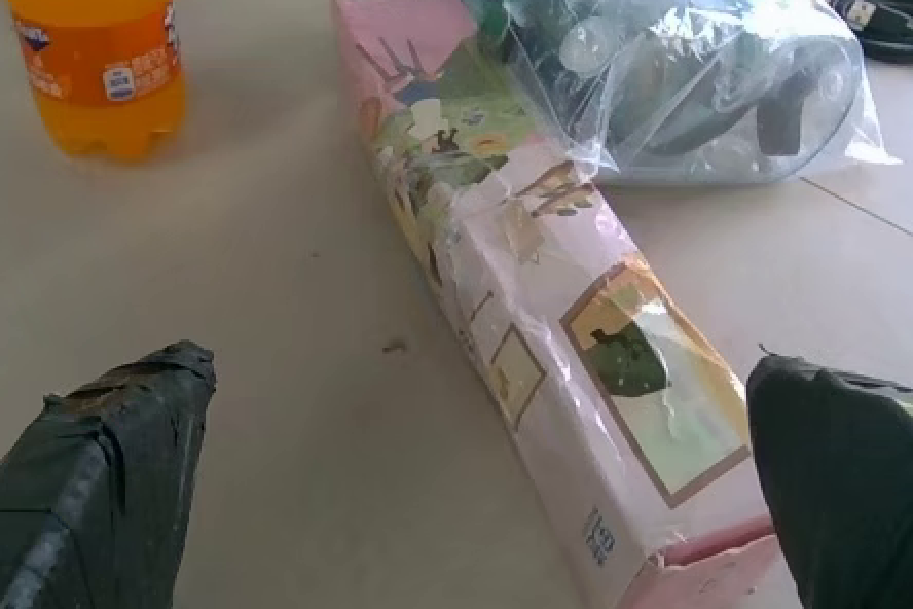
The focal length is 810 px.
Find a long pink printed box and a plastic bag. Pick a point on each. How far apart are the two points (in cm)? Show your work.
Long pink printed box: pixel (624, 408), depth ≈ 19.2 cm
Plastic bag: pixel (679, 58), depth ≈ 26.9 cm
Difference in the image plane ≈ 11.6 cm
Depth difference = 26.9 − 19.2 = 7.7 cm
Distance = √(difference in the image plane² + depth difference²) = √(11.6² + 7.7²) = 13.9 cm
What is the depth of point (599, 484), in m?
0.186
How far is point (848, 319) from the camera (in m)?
0.278
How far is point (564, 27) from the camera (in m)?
0.268
